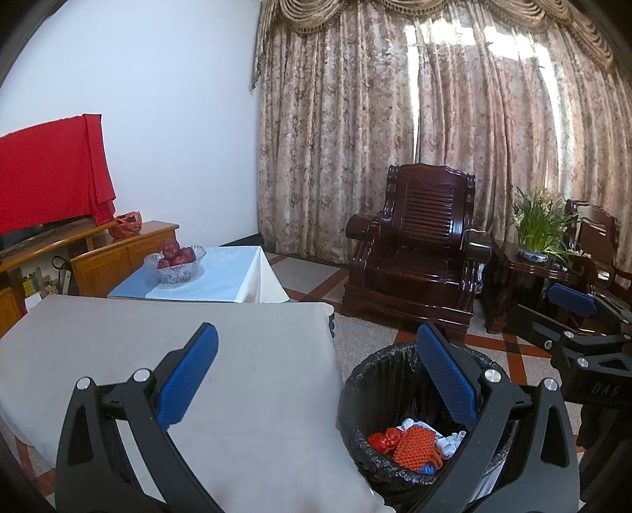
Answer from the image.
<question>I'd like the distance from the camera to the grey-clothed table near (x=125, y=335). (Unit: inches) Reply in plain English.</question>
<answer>Along the camera's viewing axis, the grey-clothed table near (x=125, y=335) is 19 in out.</answer>
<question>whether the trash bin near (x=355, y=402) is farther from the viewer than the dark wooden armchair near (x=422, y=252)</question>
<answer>No</answer>
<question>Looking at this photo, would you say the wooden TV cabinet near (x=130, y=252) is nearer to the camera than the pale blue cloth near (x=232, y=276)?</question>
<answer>No</answer>
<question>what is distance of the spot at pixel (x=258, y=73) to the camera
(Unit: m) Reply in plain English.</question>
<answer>In this image, the depth of the spot at pixel (x=258, y=73) is roughly 2.15 m.</answer>
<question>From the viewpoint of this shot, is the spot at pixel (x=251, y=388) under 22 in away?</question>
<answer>Yes</answer>
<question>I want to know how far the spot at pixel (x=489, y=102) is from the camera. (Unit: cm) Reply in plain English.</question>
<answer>The distance between the lens and the spot at pixel (x=489, y=102) is 126 cm.</answer>
